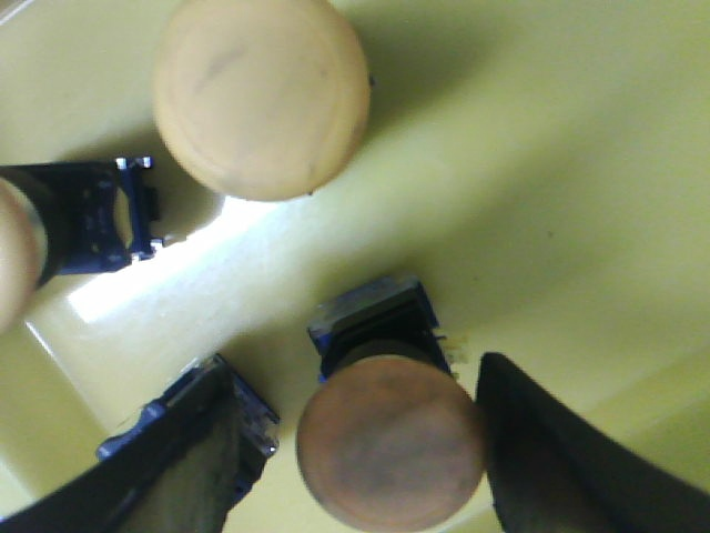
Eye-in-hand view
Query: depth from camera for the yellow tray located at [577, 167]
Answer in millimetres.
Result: 169 millimetres
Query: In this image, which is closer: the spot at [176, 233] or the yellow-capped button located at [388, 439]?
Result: the yellow-capped button located at [388, 439]
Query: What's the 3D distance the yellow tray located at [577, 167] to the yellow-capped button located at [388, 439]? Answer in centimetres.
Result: 11.0 centimetres
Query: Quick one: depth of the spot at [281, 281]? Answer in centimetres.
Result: 17.9 centimetres
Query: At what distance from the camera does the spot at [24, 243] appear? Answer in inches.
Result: 4.0 inches
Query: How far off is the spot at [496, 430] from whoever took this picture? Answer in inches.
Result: 4.0 inches
